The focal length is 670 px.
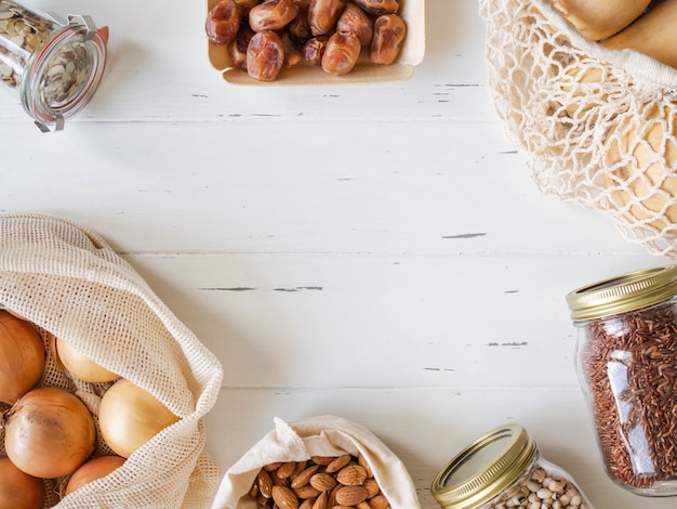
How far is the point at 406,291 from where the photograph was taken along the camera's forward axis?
2.56 ft

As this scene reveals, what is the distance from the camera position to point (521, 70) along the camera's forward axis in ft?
2.29

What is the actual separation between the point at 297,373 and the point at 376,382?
9cm

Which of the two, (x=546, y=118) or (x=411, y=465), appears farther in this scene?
(x=411, y=465)

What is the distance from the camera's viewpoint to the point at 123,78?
0.77 metres

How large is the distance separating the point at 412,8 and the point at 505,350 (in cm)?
40

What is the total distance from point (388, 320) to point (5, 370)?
43cm

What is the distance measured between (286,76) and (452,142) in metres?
0.20

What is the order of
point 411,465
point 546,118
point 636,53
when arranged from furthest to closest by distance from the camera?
point 411,465 → point 546,118 → point 636,53

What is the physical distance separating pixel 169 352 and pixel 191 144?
0.79ft

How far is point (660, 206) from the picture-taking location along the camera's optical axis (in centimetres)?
63

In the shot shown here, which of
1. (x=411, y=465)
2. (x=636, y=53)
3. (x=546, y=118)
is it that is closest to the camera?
(x=636, y=53)

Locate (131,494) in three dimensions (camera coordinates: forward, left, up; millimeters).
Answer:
(728, 225, -260)

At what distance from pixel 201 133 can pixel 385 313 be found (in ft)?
0.97

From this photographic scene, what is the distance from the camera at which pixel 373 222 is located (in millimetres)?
774

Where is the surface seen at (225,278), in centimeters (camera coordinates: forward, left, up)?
(79, 13, -3)

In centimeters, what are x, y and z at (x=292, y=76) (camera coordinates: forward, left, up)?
(73, 5, 19)

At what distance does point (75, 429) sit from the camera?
2.46ft

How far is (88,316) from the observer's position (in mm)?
748

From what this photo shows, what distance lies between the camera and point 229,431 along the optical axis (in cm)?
80

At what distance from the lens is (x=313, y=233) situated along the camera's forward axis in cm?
78

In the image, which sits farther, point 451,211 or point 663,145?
point 451,211
